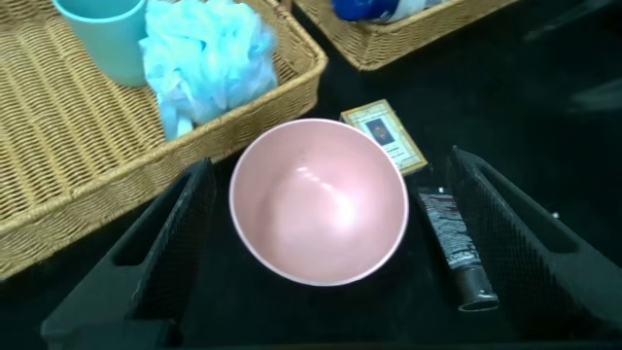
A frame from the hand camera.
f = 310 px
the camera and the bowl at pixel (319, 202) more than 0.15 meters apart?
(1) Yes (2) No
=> (1) Yes
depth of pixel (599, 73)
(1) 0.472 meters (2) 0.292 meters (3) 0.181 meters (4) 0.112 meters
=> (1) 0.472 meters
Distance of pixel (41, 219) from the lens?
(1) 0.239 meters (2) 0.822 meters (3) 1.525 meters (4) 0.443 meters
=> (1) 0.239 meters
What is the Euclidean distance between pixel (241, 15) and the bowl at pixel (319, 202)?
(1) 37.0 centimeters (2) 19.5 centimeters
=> (2) 19.5 centimeters
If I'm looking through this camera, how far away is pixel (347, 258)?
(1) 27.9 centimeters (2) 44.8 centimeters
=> (1) 27.9 centimeters
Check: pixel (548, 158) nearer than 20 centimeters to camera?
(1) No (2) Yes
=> (1) No
